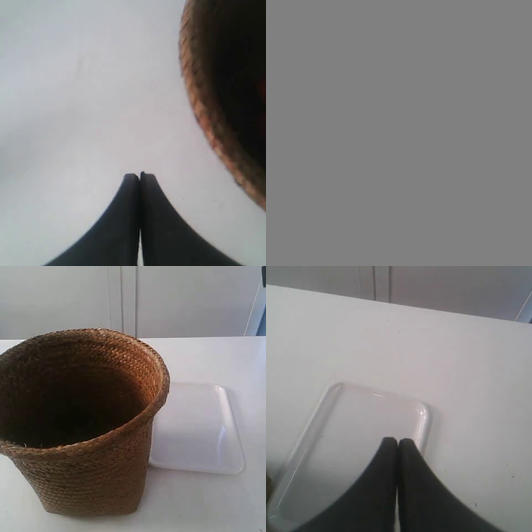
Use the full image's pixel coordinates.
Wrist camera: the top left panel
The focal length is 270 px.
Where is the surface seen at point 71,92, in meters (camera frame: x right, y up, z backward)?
(-0.098, 0.064, -0.430)

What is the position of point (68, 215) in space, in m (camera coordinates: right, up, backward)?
(-0.091, -0.116, -0.394)

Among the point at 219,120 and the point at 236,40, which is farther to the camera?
the point at 236,40

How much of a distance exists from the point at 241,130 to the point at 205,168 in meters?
0.070

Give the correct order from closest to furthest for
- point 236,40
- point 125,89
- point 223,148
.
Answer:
1. point 223,148
2. point 236,40
3. point 125,89

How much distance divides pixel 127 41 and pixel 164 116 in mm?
138

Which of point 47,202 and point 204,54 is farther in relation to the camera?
point 47,202

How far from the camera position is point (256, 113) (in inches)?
14.39

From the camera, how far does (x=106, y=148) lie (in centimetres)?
40.2

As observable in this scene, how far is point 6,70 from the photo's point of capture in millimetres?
459

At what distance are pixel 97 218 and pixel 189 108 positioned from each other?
0.201 metres

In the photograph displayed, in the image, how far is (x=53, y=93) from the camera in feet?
1.427

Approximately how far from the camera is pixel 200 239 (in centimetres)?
7.1

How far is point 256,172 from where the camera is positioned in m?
0.159

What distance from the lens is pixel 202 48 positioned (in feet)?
0.566

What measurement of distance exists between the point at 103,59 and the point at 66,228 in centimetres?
25.8

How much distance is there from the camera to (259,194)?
15.7 cm

